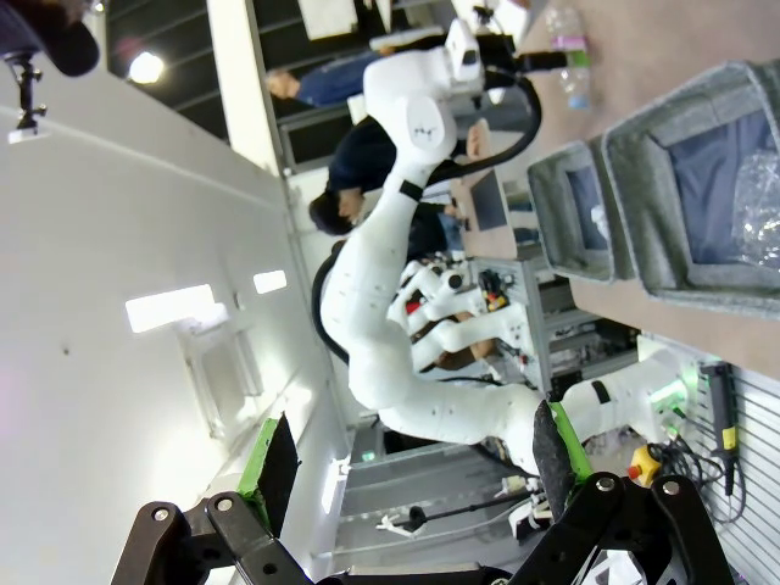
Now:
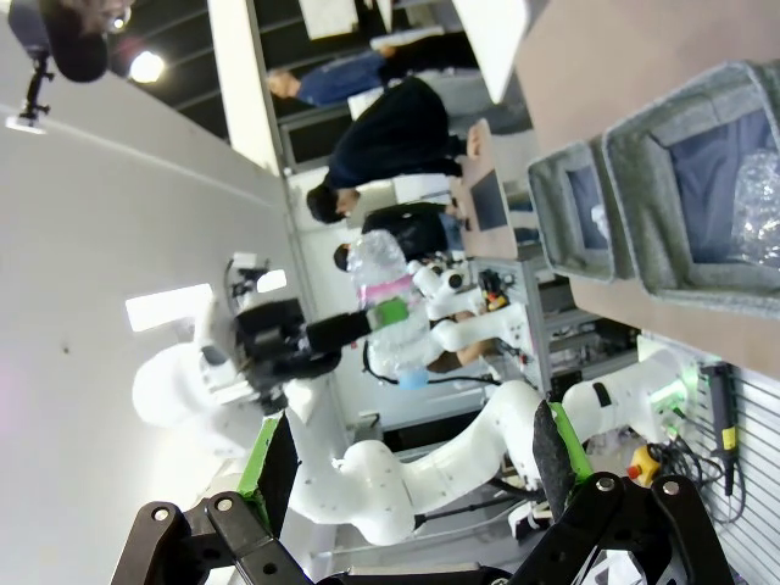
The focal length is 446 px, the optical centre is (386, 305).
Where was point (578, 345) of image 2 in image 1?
[578, 345]
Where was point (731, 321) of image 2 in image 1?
[731, 321]
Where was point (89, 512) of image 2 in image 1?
[90, 513]
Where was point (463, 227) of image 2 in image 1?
[463, 227]
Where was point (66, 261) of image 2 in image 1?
[66, 262]
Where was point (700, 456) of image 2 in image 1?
[700, 456]
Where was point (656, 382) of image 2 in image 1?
[656, 381]
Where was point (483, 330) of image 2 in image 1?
[483, 331]
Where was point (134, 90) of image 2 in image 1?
[133, 91]
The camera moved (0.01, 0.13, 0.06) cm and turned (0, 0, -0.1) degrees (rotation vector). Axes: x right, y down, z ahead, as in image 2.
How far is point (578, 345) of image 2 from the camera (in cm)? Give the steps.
Same point in image 1: (578, 345)
Lens distortion: too large to triangulate
Depth by eye ≈ 253.3 cm
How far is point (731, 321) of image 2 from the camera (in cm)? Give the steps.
Same point in image 1: (731, 321)
Lens distortion: too large to triangulate
Depth by eye ≈ 42.9 cm
